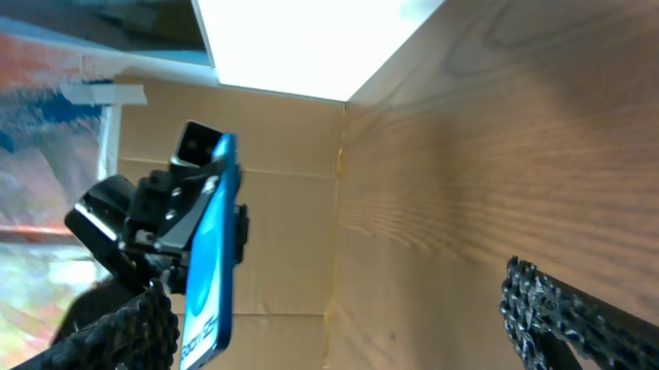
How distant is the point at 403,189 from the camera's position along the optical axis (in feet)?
1.76

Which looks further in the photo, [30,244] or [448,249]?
[30,244]

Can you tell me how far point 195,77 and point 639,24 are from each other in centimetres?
87.2

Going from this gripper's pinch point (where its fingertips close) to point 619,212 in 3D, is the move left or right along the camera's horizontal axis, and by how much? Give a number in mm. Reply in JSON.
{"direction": "right", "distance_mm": 191}

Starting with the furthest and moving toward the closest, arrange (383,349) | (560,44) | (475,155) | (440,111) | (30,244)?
1. (30,244)
2. (383,349)
3. (440,111)
4. (475,155)
5. (560,44)

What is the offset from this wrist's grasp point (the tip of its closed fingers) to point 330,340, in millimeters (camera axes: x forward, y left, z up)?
(792, -10, -385)

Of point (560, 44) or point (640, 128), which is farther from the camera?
point (560, 44)

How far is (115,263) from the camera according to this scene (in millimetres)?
323

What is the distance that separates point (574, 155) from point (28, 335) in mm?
1094

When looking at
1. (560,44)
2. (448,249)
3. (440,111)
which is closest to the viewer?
(560,44)

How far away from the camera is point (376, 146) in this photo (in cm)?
67.9

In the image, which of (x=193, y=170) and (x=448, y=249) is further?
(x=448, y=249)

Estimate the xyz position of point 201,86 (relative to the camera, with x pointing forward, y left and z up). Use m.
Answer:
(0.882, 0.331, 0.256)

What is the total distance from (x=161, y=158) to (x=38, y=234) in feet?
1.07

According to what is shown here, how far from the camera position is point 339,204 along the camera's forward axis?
0.93 m

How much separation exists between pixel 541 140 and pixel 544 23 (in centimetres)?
10.3

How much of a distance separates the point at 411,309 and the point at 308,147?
56.9 cm

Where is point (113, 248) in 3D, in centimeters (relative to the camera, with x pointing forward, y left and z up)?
(31.8, 20.4, -6.2)

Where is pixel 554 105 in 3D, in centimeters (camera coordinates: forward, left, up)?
(27.0, -18.6, 6.4)

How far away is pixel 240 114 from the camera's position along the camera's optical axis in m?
0.91

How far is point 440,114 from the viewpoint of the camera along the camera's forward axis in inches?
17.50

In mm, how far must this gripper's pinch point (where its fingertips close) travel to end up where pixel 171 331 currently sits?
48

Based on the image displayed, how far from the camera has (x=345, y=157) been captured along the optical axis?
2.999ft

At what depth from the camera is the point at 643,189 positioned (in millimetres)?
203

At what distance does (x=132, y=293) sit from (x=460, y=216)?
350 millimetres

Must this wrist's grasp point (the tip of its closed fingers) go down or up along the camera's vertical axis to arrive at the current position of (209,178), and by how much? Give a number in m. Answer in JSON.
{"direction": "up", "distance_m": 0.038}

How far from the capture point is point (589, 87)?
0.794 ft
